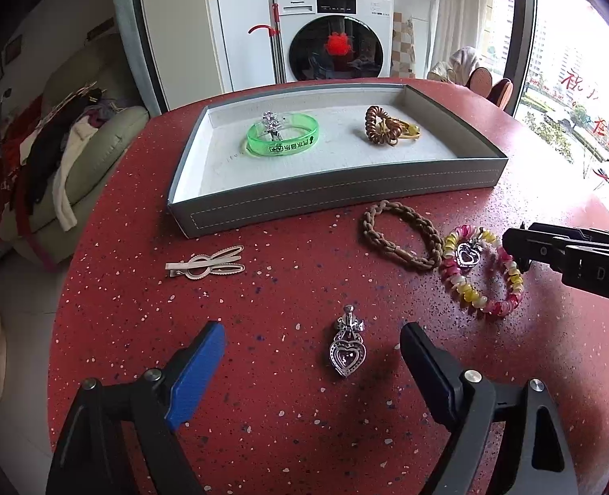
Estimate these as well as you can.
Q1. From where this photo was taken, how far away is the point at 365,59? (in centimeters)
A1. Approximately 101.1 centimeters

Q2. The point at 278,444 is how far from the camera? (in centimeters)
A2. Approximately 9.1 centimeters

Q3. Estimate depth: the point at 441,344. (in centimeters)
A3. Approximately 11.4 centimeters

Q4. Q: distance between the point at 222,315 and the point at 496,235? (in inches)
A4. Approximately 7.7 inches

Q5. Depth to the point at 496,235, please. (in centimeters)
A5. Approximately 14.4 centimeters

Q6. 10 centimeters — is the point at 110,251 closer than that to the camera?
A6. No

